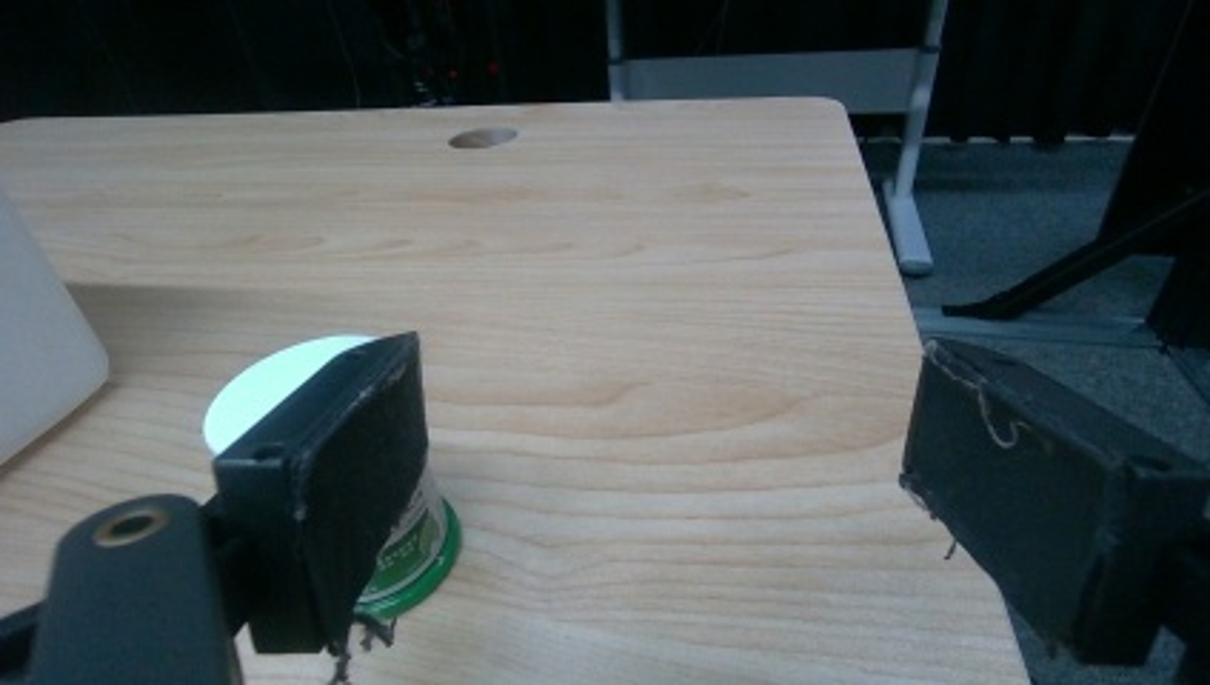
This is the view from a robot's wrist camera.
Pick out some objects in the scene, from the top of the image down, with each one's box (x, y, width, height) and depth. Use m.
1. white plastic container: [0, 191, 108, 271], 0.205 m
2. white green can: [203, 337, 259, 285], 0.145 m

